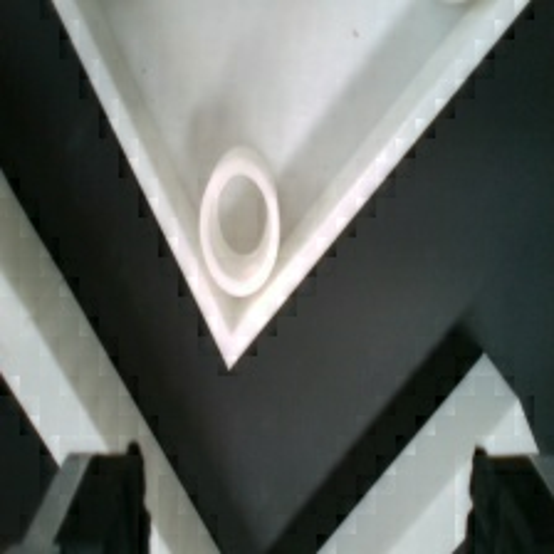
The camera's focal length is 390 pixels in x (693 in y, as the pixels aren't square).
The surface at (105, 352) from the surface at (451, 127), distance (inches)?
6.8 inches

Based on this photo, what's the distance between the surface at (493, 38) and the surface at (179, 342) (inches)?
6.0 inches

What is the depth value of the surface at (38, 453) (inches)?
7.9 inches

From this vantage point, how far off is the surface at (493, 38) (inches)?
5.6 inches

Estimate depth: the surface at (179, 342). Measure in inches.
7.5 inches

